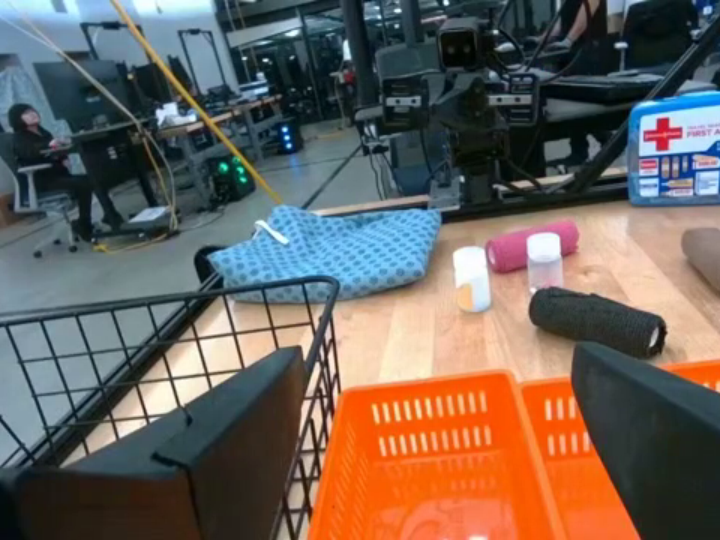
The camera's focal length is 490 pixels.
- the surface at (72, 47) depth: 481 centimetres
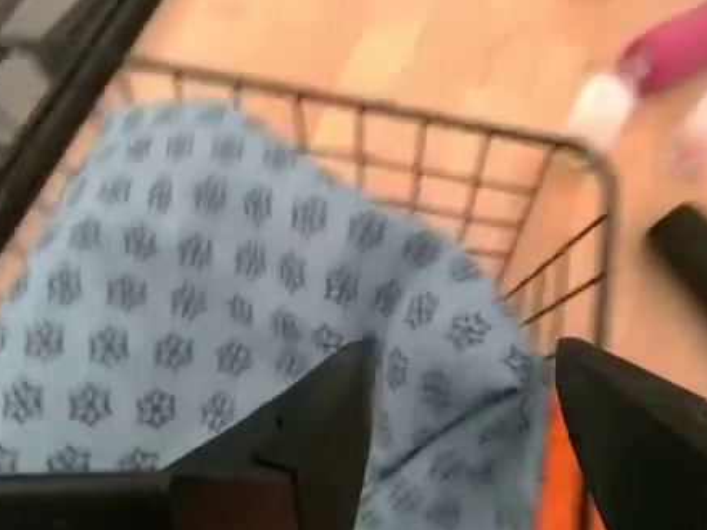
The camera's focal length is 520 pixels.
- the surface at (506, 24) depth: 39 centimetres
